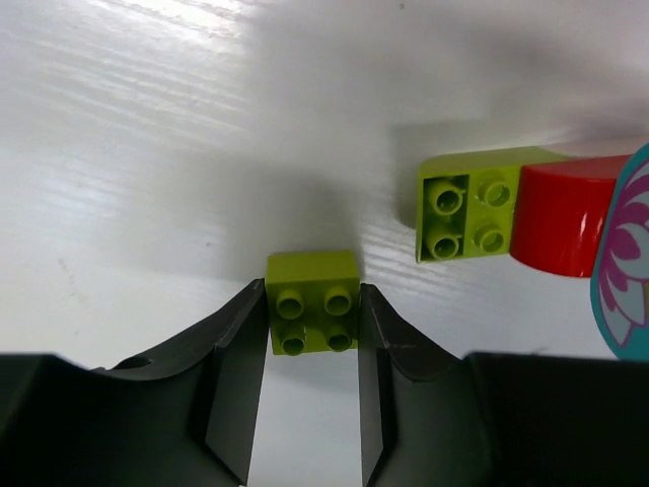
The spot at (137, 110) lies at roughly 4.9 inches from the camera.
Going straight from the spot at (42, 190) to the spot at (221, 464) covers 4.3 inches.
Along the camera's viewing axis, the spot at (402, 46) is 4.8 inches out.
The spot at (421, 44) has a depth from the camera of 4.8 inches.
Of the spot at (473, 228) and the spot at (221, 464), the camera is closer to the spot at (221, 464).
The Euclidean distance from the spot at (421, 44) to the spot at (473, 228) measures 2.4 inches.
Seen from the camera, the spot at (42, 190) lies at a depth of 5.3 inches.
